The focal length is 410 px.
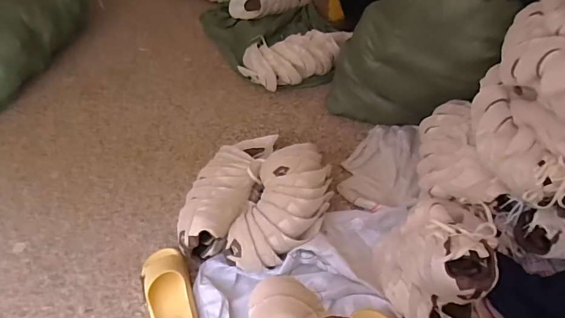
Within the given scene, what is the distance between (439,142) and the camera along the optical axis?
1.034m

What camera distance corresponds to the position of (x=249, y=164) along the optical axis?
3.535ft

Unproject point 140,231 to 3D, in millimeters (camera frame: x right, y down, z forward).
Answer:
(-371, 189, 1077)

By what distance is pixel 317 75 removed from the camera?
1501 millimetres

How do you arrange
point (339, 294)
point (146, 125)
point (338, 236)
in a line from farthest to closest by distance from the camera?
point (146, 125)
point (338, 236)
point (339, 294)

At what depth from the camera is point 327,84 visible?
59.60 inches

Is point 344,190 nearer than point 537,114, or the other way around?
point 537,114

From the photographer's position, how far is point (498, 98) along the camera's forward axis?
83.2 cm

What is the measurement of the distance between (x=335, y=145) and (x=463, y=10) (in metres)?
0.548

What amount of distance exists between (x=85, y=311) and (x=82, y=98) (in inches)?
33.07

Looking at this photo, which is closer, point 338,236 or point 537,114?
point 537,114

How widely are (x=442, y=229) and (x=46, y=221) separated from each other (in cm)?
98.2

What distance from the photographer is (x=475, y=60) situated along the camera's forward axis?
95.9 cm

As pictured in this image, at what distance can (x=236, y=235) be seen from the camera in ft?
3.085

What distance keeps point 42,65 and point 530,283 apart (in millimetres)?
1651

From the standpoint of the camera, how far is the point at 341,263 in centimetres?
92.4

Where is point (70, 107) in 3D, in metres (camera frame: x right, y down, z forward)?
(-0.743, -0.181, 1.443)

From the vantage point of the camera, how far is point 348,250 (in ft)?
3.318

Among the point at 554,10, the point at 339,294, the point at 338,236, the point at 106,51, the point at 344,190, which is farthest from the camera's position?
the point at 106,51

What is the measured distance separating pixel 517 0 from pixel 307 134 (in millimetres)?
666

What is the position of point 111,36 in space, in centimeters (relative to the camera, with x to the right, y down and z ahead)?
(-72.2, -51.5, 173.9)

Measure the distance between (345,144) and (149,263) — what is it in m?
0.680
